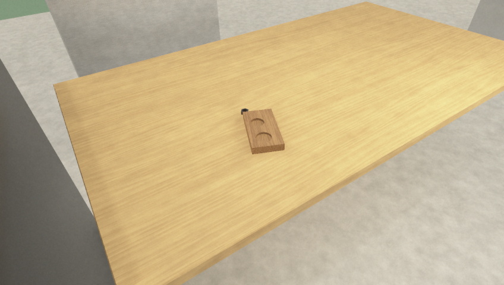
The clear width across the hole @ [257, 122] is 4 centimeters.
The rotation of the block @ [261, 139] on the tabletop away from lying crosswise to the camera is 81 degrees.
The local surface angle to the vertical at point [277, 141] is 90 degrees.
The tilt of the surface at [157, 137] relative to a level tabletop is 0 degrees.
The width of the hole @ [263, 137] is 4 centimeters.
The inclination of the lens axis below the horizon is 40 degrees.
